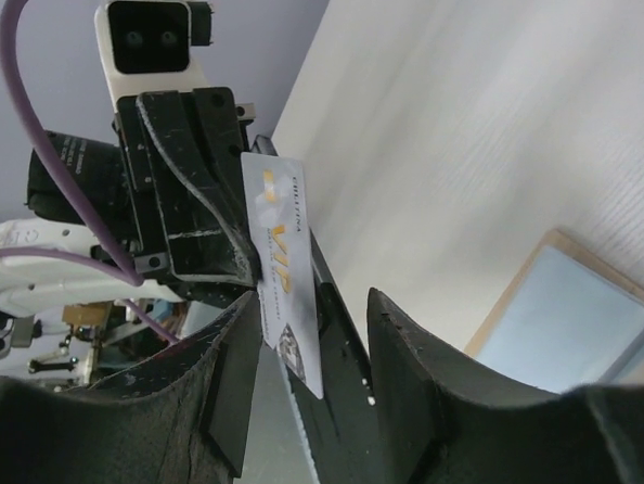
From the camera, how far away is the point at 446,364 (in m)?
0.084

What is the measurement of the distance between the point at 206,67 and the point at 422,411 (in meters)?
0.668

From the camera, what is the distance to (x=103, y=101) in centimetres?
62.5

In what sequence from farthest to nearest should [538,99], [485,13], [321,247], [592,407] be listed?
[321,247]
[485,13]
[538,99]
[592,407]

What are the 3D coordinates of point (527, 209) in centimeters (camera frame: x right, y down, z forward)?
(13.1, -2.0, 26.8)

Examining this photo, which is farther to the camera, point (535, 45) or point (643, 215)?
point (535, 45)

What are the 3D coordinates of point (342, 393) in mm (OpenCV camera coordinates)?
(19, 144, 404)

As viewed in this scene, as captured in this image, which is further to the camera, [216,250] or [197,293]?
[197,293]

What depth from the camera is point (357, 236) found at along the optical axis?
429mm

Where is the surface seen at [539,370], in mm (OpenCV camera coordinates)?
(122, 72, 236)

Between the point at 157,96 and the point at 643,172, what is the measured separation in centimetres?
25.3

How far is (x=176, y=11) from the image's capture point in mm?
226

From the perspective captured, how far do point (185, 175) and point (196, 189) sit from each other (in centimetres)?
1.1

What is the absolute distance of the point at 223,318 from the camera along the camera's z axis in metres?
0.112

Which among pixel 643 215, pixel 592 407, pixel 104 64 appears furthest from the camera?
pixel 104 64

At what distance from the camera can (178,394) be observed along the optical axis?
6.5cm

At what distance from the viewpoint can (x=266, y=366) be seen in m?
0.557

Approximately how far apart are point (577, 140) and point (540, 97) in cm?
4.3

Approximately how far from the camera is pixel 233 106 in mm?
235

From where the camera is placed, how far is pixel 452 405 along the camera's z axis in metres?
0.056

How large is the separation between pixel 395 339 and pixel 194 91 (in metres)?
0.187

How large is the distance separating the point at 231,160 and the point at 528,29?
0.735 feet

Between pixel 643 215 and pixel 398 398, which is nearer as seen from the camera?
pixel 398 398
